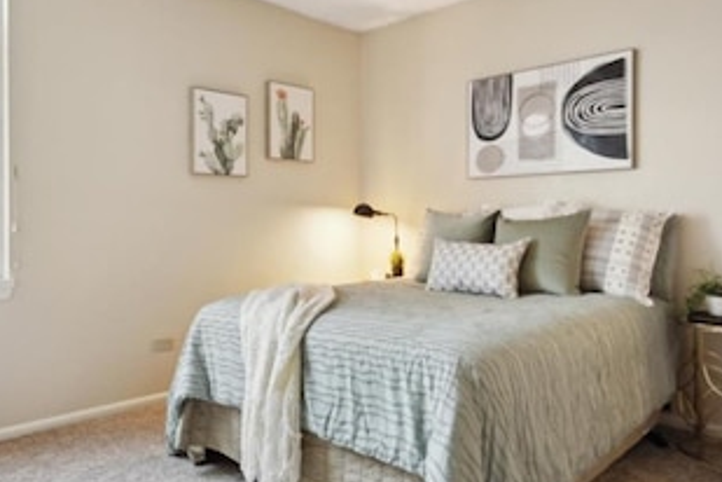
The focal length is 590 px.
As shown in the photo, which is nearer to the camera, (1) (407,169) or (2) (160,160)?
(2) (160,160)

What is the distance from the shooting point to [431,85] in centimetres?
418

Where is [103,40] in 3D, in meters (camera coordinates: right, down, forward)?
(-1.41, -1.09, 3.01)

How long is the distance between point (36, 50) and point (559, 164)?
2926 millimetres

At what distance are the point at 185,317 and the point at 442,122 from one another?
2.14m

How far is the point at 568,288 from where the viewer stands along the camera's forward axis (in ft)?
9.73

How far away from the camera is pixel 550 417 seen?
6.33ft

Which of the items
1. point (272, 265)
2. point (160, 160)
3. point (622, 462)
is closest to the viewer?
point (622, 462)

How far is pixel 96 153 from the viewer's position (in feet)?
9.86

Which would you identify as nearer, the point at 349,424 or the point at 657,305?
the point at 349,424

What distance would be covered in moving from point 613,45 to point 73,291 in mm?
3196

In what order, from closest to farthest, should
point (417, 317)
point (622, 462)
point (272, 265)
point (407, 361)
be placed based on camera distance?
point (407, 361)
point (417, 317)
point (622, 462)
point (272, 265)

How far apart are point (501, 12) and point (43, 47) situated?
2.71 meters

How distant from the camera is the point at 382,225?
4521 mm

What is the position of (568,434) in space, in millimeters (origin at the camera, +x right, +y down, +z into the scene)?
(632, 607, 2011)

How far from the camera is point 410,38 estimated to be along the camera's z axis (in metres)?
4.30

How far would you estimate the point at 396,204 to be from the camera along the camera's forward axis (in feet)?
14.5

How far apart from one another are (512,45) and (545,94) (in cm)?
40

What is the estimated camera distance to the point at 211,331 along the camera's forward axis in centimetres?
240

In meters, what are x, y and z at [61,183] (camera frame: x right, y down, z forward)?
(-1.57, -0.30, 2.86)

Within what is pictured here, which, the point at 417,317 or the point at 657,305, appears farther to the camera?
the point at 657,305

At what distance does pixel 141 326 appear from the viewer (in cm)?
325

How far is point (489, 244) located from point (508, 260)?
30cm
